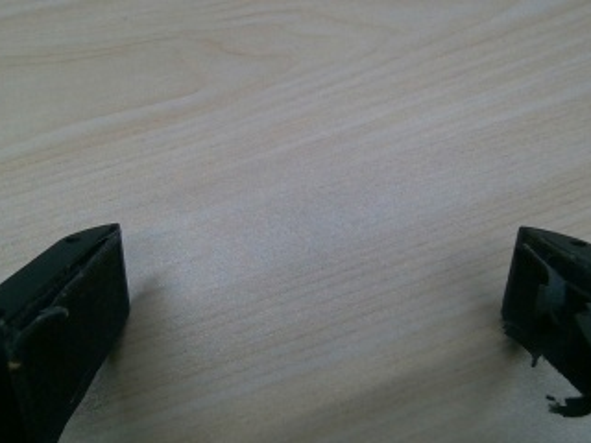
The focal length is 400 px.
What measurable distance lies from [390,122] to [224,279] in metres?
0.070

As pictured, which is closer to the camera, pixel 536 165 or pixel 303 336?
pixel 303 336

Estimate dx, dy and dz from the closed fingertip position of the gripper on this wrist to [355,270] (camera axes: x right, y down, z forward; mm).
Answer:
(10, 5, -10)

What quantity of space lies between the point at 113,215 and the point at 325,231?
0.192 ft

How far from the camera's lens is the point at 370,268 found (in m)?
0.104

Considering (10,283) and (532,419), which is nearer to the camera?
(10,283)

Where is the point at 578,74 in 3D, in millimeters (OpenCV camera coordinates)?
(94, -49, 136)

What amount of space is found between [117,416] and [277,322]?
4.1 cm

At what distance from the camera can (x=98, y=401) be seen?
0.289 feet

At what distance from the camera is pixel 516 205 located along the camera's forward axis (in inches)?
4.46

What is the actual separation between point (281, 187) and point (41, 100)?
0.085m

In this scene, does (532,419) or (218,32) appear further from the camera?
(218,32)

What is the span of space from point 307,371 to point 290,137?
0.067 m

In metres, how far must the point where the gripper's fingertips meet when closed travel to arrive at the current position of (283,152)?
0.030

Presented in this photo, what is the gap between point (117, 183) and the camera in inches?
4.46

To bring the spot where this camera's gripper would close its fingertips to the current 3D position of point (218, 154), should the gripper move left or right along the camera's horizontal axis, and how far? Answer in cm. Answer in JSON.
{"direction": "left", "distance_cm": 2.8}

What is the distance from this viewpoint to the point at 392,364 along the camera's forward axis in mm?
94

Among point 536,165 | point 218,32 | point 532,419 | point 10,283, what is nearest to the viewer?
point 10,283

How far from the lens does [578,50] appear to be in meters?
0.142

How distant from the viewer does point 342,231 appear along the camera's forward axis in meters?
0.108

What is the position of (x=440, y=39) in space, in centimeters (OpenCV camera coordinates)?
(5.1, -6.4, 14.3)

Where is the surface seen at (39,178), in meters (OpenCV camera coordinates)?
(-0.075, -0.013, 0.113)

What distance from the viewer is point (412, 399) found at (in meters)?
0.090

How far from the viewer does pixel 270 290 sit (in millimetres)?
101

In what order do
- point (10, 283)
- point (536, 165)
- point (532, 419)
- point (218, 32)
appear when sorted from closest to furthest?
point (10, 283)
point (532, 419)
point (536, 165)
point (218, 32)

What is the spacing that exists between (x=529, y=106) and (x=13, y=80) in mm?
169

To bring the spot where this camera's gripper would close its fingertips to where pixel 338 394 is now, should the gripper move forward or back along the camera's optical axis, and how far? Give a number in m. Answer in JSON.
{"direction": "back", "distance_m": 0.023}
